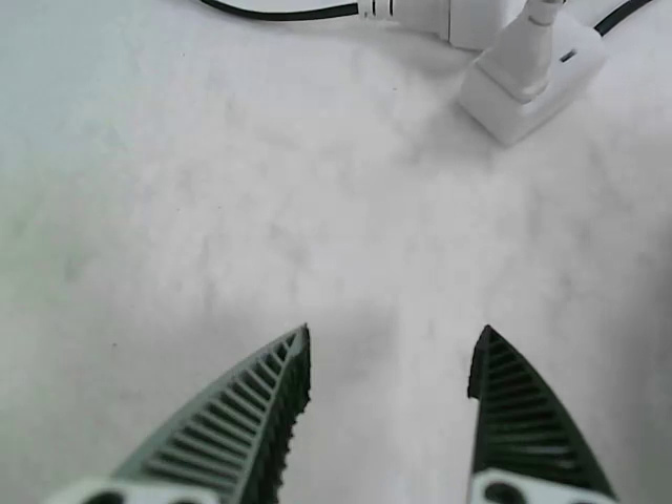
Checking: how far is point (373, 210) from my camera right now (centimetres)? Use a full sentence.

Measured from the camera, point (373, 210) is 17.6 centimeters away.

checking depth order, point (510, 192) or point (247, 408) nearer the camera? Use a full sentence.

The nearer to the camera, of point (510, 192) and point (247, 408), is point (247, 408).

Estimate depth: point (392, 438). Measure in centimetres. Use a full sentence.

Point (392, 438) is at a depth of 14.8 centimeters.

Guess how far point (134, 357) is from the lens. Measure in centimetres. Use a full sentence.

Along the camera's viewing axis, point (134, 357) is 16.3 centimeters out.

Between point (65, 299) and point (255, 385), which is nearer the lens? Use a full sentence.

Looking at point (255, 385) and point (65, 299), the camera sits closer to point (255, 385).

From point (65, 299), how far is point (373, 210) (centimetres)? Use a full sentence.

A string stretched from point (65, 299) to point (373, 210) would measure 11.7 centimeters.

